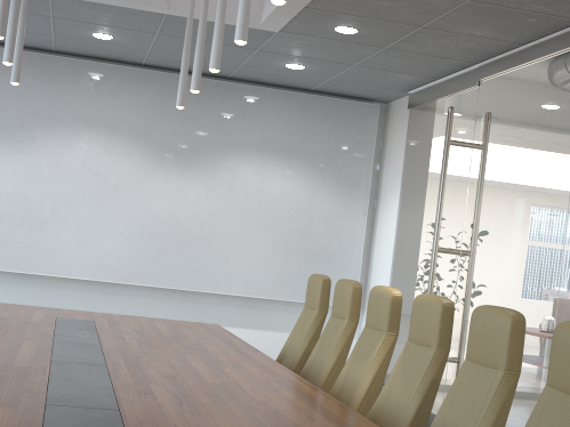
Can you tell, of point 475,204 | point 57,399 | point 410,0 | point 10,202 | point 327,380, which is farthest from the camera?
point 10,202

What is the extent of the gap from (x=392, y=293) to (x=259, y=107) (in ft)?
21.2

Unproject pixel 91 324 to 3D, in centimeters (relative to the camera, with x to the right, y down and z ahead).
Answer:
(-131, 76, 688)

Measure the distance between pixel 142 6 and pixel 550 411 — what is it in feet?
19.8

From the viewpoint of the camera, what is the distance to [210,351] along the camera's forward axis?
19.9 ft

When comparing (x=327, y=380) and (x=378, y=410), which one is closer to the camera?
(x=378, y=410)

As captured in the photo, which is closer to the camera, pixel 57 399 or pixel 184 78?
pixel 57 399

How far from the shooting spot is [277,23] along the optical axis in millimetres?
8779

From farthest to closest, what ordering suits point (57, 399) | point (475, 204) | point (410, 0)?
1. point (475, 204)
2. point (410, 0)
3. point (57, 399)

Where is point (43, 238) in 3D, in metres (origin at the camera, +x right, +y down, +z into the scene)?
(-2.71, 0.28, 11.39)

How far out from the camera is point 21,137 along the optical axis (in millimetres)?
11360

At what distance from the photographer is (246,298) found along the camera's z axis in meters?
12.1

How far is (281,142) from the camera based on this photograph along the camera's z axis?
1198 cm

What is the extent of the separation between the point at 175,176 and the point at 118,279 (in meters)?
1.35

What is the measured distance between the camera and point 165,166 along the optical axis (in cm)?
1169

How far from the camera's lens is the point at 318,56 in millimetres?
10064

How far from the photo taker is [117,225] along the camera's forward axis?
38.0 feet

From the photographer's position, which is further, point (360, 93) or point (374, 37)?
point (360, 93)

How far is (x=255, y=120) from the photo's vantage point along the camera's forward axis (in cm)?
1192

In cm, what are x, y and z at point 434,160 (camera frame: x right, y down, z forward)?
(154, -55, 1047)

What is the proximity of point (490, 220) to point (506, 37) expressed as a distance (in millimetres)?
1602

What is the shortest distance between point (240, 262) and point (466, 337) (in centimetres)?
357

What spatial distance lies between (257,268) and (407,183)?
2.06 m
